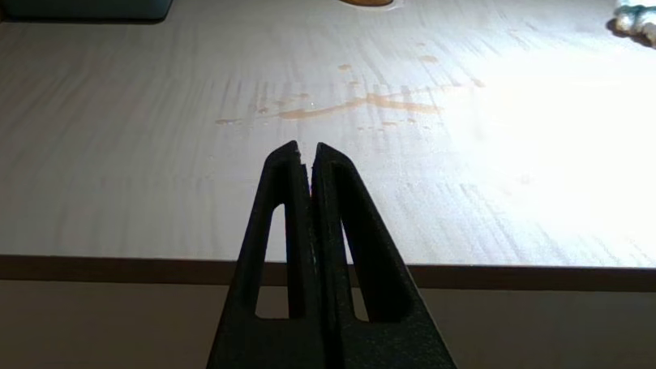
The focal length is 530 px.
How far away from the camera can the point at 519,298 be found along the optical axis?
29.5 cm

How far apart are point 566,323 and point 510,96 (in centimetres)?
18.0

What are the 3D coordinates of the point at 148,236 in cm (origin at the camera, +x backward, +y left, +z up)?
(-26.9, 9.5, -2.7)

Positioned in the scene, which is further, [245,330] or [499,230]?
[499,230]

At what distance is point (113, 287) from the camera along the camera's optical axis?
0.267m

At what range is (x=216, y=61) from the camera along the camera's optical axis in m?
0.420

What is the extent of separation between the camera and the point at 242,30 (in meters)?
0.469

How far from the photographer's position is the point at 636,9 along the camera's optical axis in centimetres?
54.8

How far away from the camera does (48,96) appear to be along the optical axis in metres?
0.357

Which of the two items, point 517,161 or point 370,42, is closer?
point 517,161

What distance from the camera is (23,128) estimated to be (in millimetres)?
327

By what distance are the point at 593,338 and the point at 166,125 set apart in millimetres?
291

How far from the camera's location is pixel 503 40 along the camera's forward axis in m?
0.508

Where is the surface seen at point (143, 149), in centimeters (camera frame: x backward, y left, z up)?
(-32.3, 11.8, 2.2)

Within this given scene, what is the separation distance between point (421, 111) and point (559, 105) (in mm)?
109

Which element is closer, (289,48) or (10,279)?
(10,279)

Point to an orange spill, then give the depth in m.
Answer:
[366,100], 0.394 m

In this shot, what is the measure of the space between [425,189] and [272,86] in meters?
0.147
